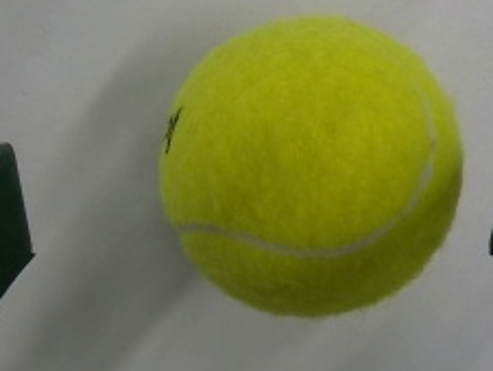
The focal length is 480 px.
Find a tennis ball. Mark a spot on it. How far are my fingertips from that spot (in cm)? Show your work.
Where the fingertips would meet: at (261, 169), depth ≈ 10.8 cm
Tennis ball: at (313, 151), depth ≈ 8.0 cm
Ahead = object depth - fingertip depth = 8.0 - 10.8 = -2.8 cm
Right of the fingertips ≈ 0.8 cm
Down from the fingertips ≈ -0.2 cm
Straight-line distance = √(ahead² + right² + down²) = √((-2.8)² + 0.8² + (-0.2)²) = 2.9 cm
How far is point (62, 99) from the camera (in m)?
0.13
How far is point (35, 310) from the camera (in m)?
0.14
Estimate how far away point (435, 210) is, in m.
0.09
